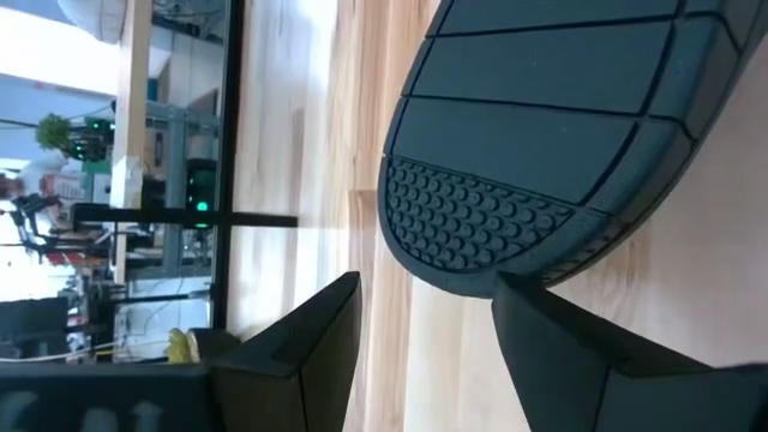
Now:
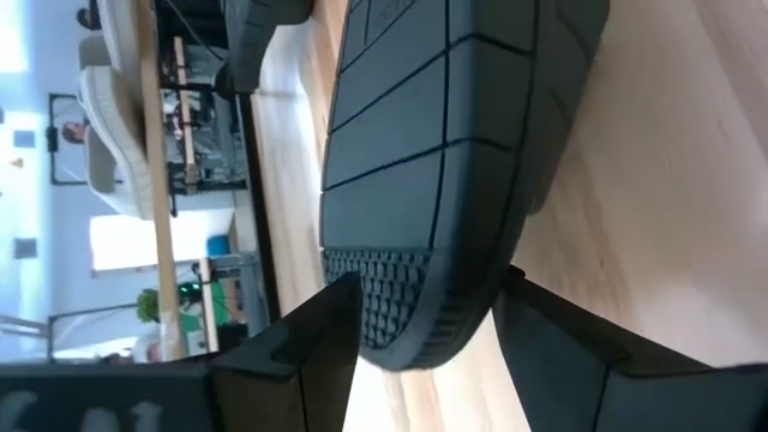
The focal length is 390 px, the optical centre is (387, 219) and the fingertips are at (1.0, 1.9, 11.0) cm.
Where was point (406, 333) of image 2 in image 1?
[502, 266]
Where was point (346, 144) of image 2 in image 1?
[458, 58]
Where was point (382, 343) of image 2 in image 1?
[458, 268]
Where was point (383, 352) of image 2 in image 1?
[455, 275]
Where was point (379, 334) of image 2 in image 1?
[459, 259]
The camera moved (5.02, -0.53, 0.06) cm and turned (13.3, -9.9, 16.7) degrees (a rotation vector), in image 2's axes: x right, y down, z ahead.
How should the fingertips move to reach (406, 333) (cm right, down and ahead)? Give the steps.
Same point in image 1: (502, 266)
Lens distortion: small
Without the rotation = (502, 266) rotated by (-13.3, 9.9, -16.7) degrees = (611, 317)
Shift in x = 611 - 406 = 205 px
Pixels from centre = 611 - 387 = 224 px
Depth = (focal length * move right - pixels from centre * move ahead) / shift = (390 * 5.02 - 224 * 0.06) / 205 = (1957.8 - 13.44) / 205 = 1944.36 / 205 = 9.5 cm
Right of the camera = (x - centre x) * depth / focal length = (406 - 387) * 9.5 / 390 = 0.5 cm
Down from the camera = (y - centre y) * depth / focal length = (333 - 219) * 9.5 / 390 = 2.8 cm
Offset = (right, down, depth) - fingertips = (0.5, 2.8, 9.5) - (1.0, 1.9, 11.0) = (-0.5, 0.9, -1.5) cm
Between the fingers? yes
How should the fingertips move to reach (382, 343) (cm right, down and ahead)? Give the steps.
Same point in image 1: (458, 268)
Lens distortion: small
Without the rotation = (458, 268) rotated by (-13.3, 9.9, -16.7) degrees = (562, 332)
Shift in x = 562 - 382 = 180 px
Pixels from centre = 562 - 387 = 175 px
Depth = (focal length * move right - pixels from centre * move ahead) / shift = (390 * 5.02 - 175 * 0.06) / 180 = (1957.8 - 10.5) / 180 = 1947.3 / 180 = 10.8 cm
Right of the camera = (x - centre x) * depth / focal length = (382 - 387) * 10.8 / 390 = -0.1 cm
Down from the camera = (y - centre y) * depth / focal length = (343 - 219) * 10.8 / 390 = 3.4 cm
Offset = (right, down, depth) - fingertips = (-0.1, 3.4, 10.8) - (1.0, 1.9, 11.0) = (-1.1, 1.5, -0.2) cm
Between the fingers? maybe
